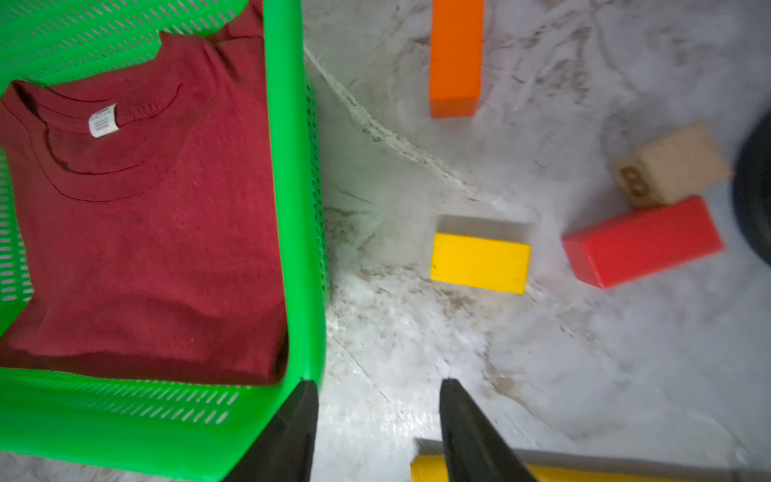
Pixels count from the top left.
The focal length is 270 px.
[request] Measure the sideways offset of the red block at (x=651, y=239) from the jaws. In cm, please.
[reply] Maybe 14.0 cm to the right.
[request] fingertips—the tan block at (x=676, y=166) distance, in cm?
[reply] 17.7 cm in a straight line.
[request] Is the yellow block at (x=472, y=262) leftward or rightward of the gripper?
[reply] right
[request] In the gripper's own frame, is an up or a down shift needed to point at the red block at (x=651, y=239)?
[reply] It's up in the gripper's frame.
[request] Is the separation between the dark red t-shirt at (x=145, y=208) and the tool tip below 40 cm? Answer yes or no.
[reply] yes
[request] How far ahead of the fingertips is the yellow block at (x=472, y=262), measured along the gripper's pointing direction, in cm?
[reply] The yellow block at (x=472, y=262) is 8.8 cm ahead.
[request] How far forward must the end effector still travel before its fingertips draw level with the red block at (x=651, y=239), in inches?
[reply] Approximately 2.5 in.
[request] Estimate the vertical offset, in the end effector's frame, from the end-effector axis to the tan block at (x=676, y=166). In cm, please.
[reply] It's 5.8 cm up in the gripper's frame.
